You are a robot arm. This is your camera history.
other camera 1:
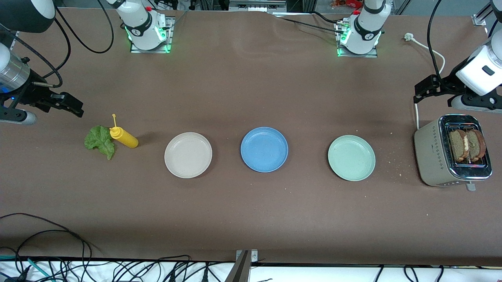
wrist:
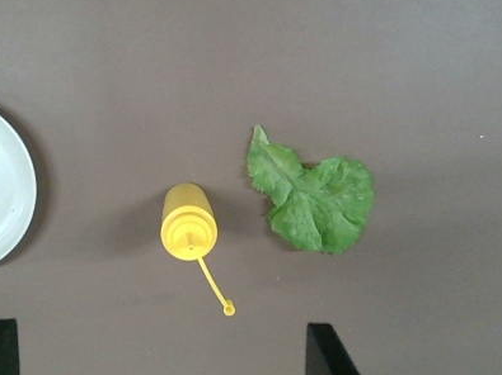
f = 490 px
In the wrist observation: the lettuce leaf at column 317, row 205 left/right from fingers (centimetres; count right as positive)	15
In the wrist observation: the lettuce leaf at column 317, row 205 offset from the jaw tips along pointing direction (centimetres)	38
